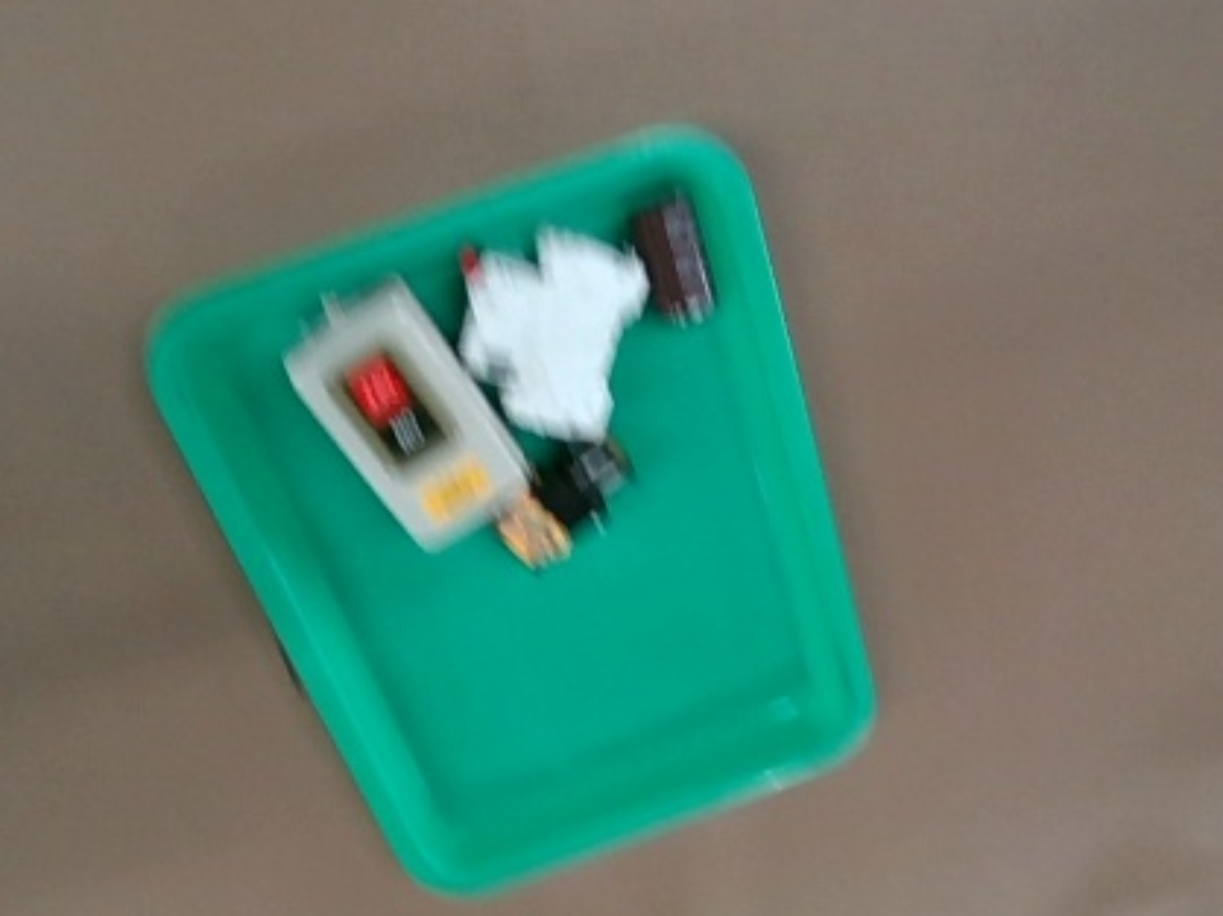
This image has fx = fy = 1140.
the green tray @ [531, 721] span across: 262 millimeters.
